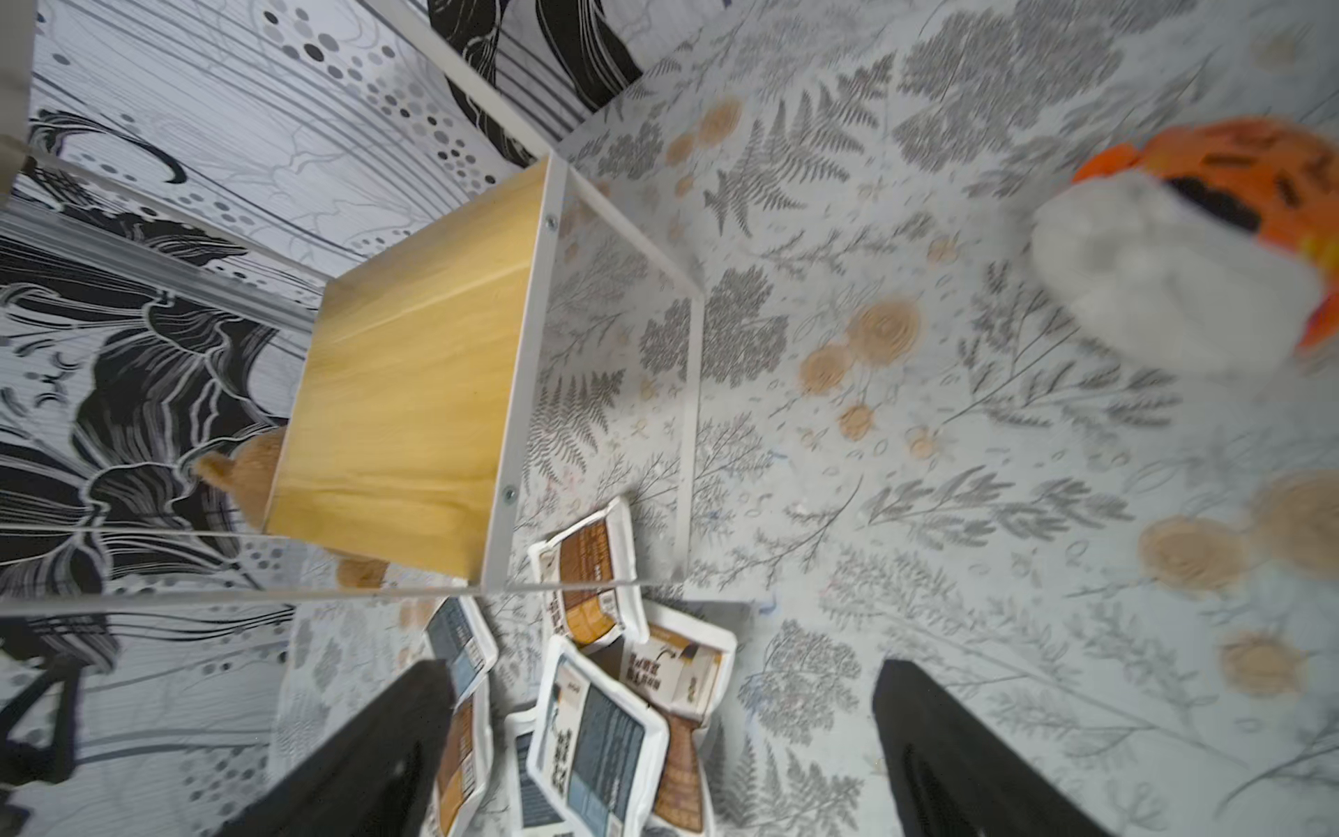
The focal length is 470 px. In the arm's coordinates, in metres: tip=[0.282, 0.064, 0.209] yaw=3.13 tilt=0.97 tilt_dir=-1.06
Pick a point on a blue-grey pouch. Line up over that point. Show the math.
Blue-grey pouch: at (601, 732)
Going straight down, the gripper lands at: (888, 629)
Gap right in the picture ≈ -0.173 m
Gap up in the picture ≈ -0.063 m
Picture right, in the arm's axes = (cos(yaw), sin(yaw)) = (cos(3.13), sin(3.13)) = (-1.000, 0.012)
Picture up, in the arm's axes = (-sin(yaw), cos(yaw)) = (-0.012, -1.000)
Move = gap right × picture right + gap up × picture up = -0.173 × (-1.000, 0.012) + (-0.063) × (-0.012, -1.000) = (0.174, 0.061) m
Goal = tip + move = (0.282, 0.064) + (0.174, 0.061) = (0.456, 0.125) m
Length of the move = √(0.174² + 0.061²) = 0.184 m
Lined up to begin with (within 0.02 m)? 0.184 ≥ 0.02, so no
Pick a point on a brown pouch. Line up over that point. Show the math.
Brown pouch: at (586, 572)
Going straight down, the gripper lands at: (888, 629)
Gap right in the picture ≈ -0.193 m
Gap up in the picture ≈ 0.029 m
Picture right, in the arm's axes = (cos(yaw), sin(yaw)) = (cos(3.13), sin(3.13)) = (-1.000, 0.012)
Picture up, in the arm's axes = (-sin(yaw), cos(yaw)) = (-0.012, -1.000)
Move = gap right × picture right + gap up × picture up = -0.193 × (-1.000, 0.012) + 0.029 × (-0.012, -1.000) = (0.193, -0.031) m
Goal = tip + move = (0.282, 0.064) + (0.193, -0.031) = (0.475, 0.033) m
Length of the move = √(0.193² + (-0.031)²) = 0.195 m
Lined up to begin with (within 0.02 m)? 0.195 ≥ 0.02, so no
